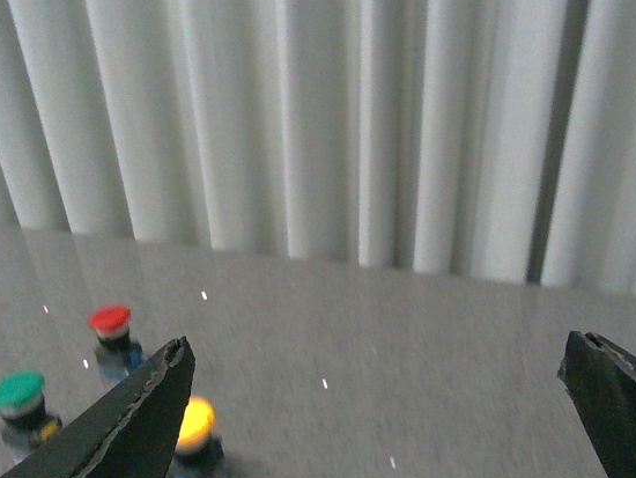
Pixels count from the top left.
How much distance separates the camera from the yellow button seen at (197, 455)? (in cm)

~30.1 centimeters

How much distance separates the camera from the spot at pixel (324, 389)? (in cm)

~43.1 centimeters

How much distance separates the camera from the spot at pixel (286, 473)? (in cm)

~34.8 centimeters

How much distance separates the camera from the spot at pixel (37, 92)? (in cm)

~72.1 centimeters

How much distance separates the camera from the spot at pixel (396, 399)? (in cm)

~41.5 centimeters

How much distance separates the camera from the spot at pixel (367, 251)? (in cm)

~68.4 centimeters

